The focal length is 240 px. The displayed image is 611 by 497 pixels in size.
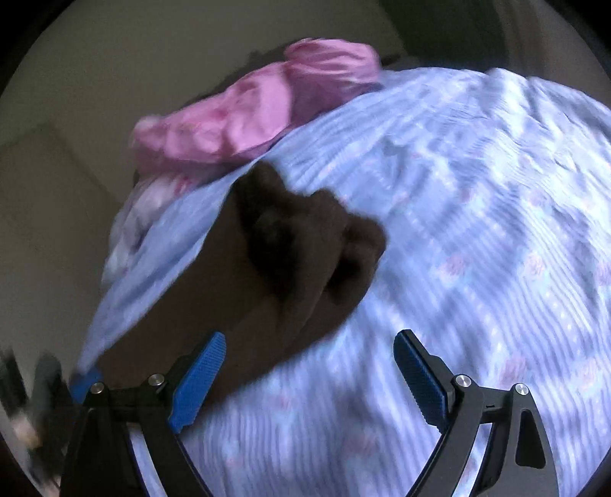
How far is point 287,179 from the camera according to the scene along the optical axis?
348mm

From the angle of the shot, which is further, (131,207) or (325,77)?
(131,207)

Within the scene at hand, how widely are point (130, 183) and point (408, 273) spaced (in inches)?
93.97

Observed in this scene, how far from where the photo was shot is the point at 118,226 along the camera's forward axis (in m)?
0.73

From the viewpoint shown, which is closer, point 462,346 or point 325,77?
point 462,346

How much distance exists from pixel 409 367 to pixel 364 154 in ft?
0.91

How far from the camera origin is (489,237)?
13.8 centimetres

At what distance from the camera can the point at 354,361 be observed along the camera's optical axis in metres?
0.15

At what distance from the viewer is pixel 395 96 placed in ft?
1.13

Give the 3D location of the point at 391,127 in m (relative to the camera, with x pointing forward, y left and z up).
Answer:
(0.297, -0.127, 0.204)

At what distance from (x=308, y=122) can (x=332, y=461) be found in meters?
0.66

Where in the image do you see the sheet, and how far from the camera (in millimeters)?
[477, 229], 146 millimeters

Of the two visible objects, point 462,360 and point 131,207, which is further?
point 131,207

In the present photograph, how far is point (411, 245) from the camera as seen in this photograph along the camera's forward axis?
0.576 ft

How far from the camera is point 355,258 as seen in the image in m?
0.15

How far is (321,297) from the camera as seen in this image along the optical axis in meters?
0.16

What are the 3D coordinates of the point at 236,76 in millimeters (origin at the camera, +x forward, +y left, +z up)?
(1242, 504, 1335)

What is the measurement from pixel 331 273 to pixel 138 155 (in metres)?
0.76
